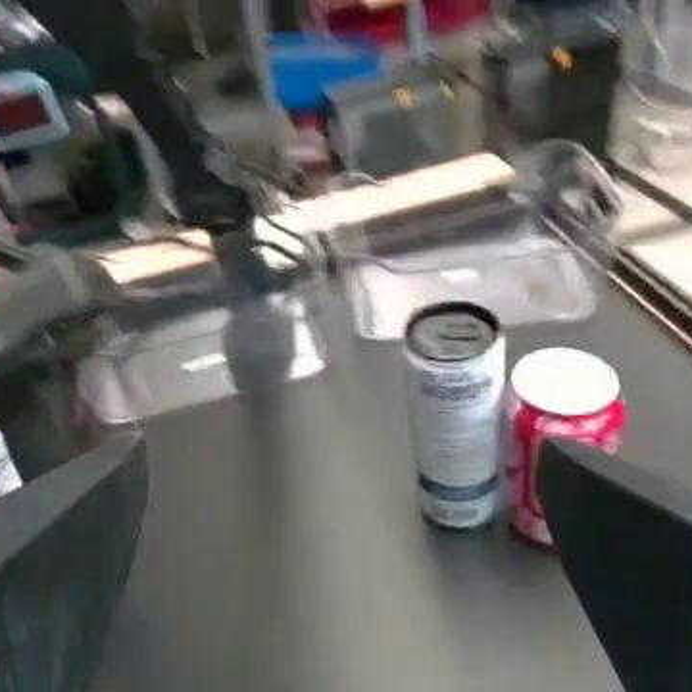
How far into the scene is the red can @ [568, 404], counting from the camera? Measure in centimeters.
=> 34.3 cm
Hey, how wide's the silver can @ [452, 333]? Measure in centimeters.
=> 5.2 cm
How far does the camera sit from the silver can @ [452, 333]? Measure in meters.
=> 0.358 m
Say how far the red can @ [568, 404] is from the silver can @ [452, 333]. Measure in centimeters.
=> 7.4 cm
